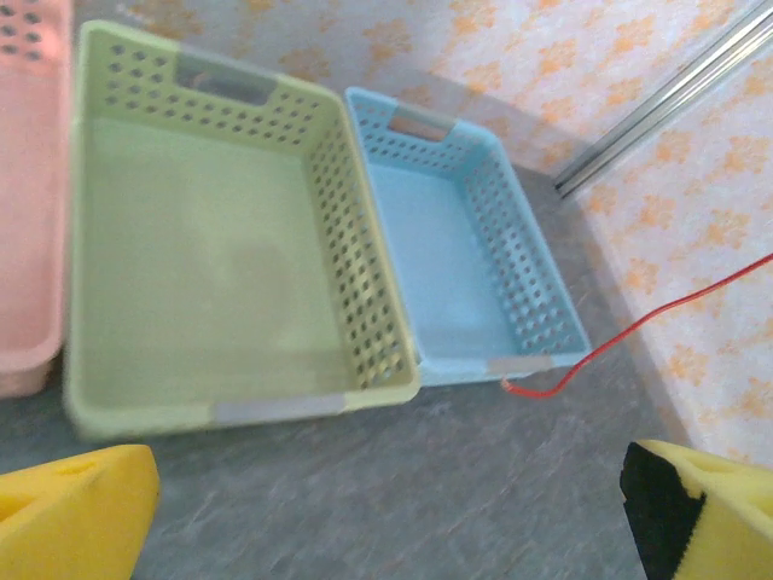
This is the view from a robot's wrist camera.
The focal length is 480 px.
Is the green basket @ [234, 301] small enough across to fit a 40 centimeters opening? (yes/no)
Yes.
Between the blue basket @ [492, 314] and the pink basket @ [33, 24], which is further from where the shot was taken?
The blue basket.
